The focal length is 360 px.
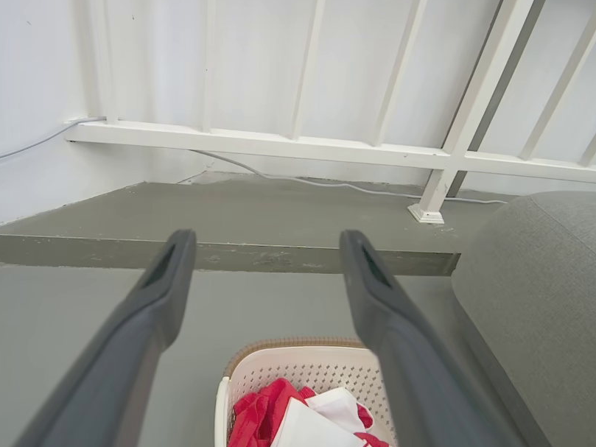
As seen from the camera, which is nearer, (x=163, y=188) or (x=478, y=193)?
(x=163, y=188)

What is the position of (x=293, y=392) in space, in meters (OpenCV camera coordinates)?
(-0.006, 0.225, 0.482)

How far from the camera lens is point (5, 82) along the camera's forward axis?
528 mm

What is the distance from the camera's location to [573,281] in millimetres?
487

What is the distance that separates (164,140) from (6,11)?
12.81 inches

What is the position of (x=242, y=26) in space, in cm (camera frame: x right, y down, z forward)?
(-13.3, -47.2, 84.2)

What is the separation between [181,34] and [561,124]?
3.180ft

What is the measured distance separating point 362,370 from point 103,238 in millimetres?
528

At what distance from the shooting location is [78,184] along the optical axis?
732mm

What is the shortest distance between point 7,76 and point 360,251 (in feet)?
2.30

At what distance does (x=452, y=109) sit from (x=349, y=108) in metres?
0.29

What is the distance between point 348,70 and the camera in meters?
0.96

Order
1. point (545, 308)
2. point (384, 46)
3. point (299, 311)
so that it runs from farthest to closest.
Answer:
point (384, 46) → point (299, 311) → point (545, 308)

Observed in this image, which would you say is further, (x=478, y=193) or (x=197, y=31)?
(x=478, y=193)

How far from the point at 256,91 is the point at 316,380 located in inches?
28.52

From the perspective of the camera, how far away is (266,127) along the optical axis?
996mm

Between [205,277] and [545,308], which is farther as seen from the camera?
[205,277]

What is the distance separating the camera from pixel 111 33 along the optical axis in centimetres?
62.3

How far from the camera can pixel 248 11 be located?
0.83 meters

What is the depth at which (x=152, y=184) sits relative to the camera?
2.856ft

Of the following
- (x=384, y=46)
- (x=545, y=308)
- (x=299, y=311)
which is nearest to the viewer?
(x=545, y=308)

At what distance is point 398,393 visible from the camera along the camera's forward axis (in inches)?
2.73

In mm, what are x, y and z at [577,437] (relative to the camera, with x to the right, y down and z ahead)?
(329, 253, 445)
